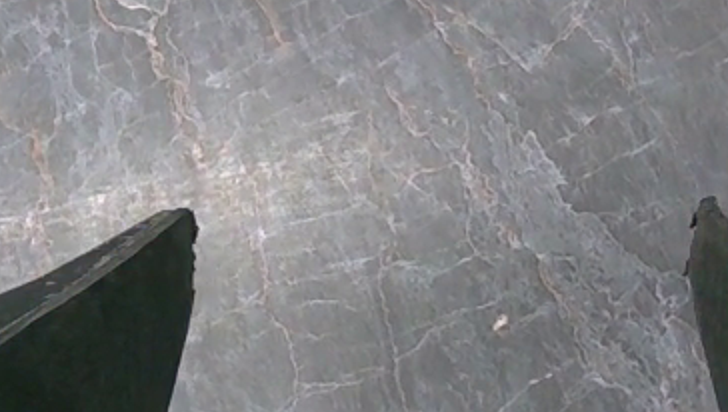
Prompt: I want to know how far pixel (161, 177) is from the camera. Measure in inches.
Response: 11.0

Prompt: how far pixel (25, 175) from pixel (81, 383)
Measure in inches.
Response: 7.5

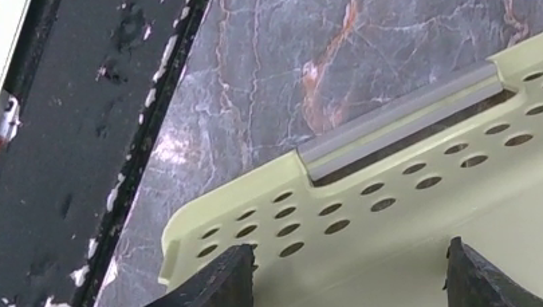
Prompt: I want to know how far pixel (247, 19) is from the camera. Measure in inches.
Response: 8.5

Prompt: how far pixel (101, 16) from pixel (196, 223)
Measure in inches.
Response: 3.1

